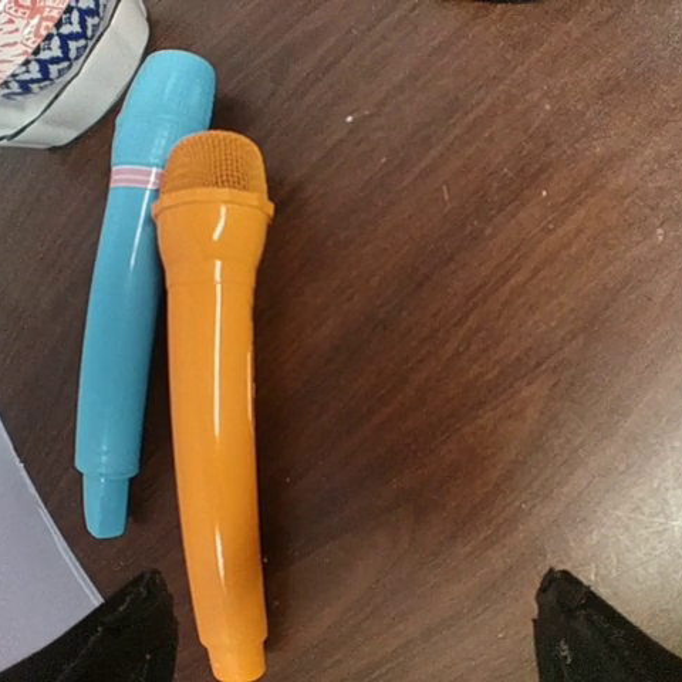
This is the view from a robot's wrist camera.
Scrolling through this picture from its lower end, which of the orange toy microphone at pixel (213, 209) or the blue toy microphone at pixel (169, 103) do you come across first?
the orange toy microphone
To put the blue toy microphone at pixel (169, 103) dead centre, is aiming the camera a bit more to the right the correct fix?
no
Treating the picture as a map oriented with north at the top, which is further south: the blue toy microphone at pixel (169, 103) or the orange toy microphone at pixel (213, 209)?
the orange toy microphone
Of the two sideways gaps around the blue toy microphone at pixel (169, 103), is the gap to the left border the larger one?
no
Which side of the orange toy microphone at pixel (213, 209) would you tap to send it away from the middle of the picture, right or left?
right
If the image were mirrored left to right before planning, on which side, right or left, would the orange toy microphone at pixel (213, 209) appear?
right
